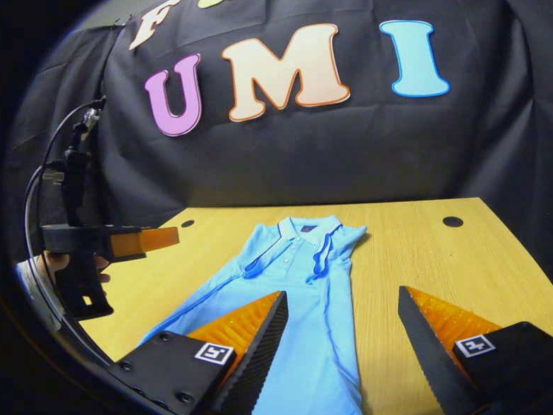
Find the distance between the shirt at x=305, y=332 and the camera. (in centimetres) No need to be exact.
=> 30
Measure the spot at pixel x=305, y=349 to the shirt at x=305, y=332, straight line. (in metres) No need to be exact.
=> 0.03
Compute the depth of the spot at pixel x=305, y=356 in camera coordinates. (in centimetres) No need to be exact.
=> 26
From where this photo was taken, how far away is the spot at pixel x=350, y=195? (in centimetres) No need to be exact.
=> 65
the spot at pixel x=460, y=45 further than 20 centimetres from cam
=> Yes
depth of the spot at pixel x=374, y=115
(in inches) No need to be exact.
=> 20
